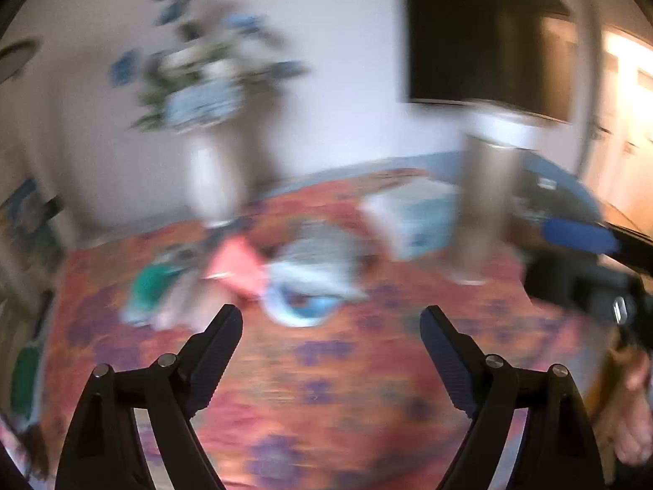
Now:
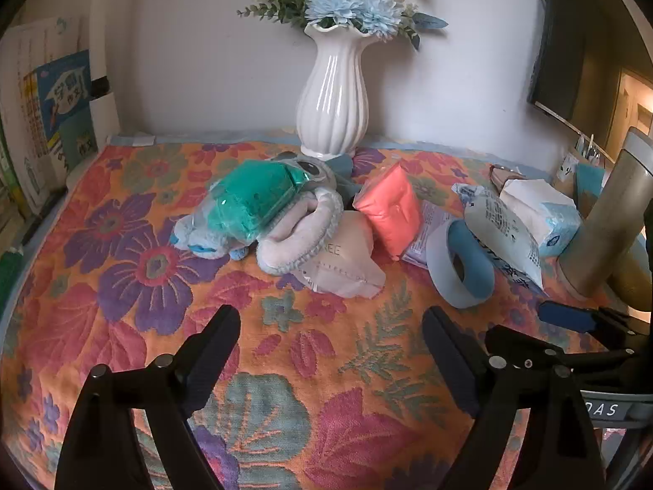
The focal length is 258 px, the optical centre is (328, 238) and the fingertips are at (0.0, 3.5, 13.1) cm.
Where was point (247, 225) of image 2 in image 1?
[148, 305]
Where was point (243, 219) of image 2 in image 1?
[146, 302]
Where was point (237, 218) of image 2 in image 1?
[144, 302]
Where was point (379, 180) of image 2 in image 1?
[219, 255]
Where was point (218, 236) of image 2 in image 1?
[142, 312]
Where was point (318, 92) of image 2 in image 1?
[198, 175]
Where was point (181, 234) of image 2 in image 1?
[127, 314]
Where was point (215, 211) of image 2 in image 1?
[135, 300]
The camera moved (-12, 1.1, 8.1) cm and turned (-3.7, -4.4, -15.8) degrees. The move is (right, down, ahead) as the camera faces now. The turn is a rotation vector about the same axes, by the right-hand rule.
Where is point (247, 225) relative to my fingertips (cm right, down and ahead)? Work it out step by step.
In image 1: (148, 305)
Lens distortion: too large to triangulate
Depth by eye ≈ 12.2 cm
Right of the camera ≈ -4.0 cm
Down from the camera ≈ -0.6 cm
Offset = (right, down, depth) − fingertips = (-4.0, -0.6, 12.2) − (0.0, 3.5, 13.1) = (-4.0, -4.1, -0.9) cm
Between the fingers? no
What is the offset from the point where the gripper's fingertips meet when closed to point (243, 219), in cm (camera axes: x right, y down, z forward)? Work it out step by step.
In image 1: (146, 302)
Lens distortion: too large to triangulate
Depth by eye ≈ 12.1 cm
Right of the camera ≈ -4.2 cm
Down from the camera ≈ -0.9 cm
Offset = (right, down, depth) − fingertips = (-4.2, -0.9, 12.1) − (0.0, 3.5, 13.1) = (-4.2, -4.4, -1.0) cm
Between the fingers? no
